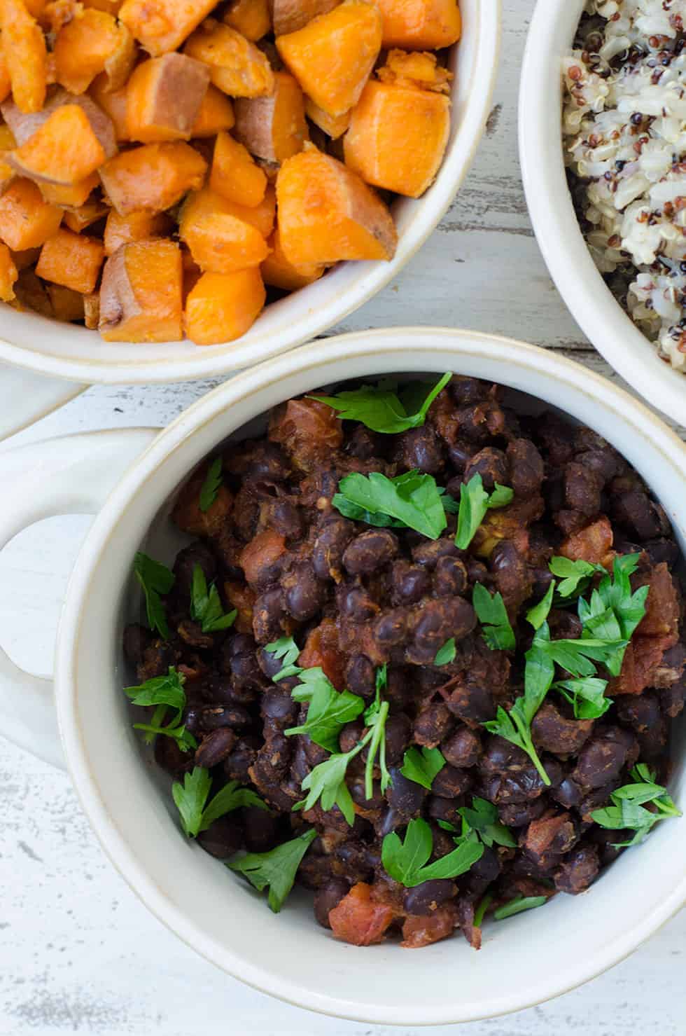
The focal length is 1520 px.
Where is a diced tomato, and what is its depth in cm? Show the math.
Location: (360, 917)
Opposite edges: (329, 923), (392, 910)
Span in pixels = √((392 - 329)² + (923 - 910)²) = 64 px
True span ≈ 1.5 cm
Distance = focal length · true span / span in pixels = 1520 · 1.5 / 64 = 35.6 cm
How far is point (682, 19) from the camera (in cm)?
32.9
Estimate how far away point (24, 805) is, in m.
0.417
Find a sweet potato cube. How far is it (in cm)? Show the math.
Location: (330, 212)
Opposite edges: (278, 172), (391, 258)
Span in pixels = √((391 - 278)² + (258 - 172)²) = 142 px
True span ≈ 3.1 cm
Distance = focal length · true span / span in pixels = 1520 · 3.1 / 142 = 33.2 cm
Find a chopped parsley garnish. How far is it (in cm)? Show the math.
Location: (386, 404)
Opposite edges: (309, 398), (444, 387)
Span in pixels = √((444 - 309)² + (398 - 387)²) = 135 px
True span ≈ 3.1 cm
Distance = focal length · true span / span in pixels = 1520 · 3.1 / 135 = 34.9 cm
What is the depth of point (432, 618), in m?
0.314
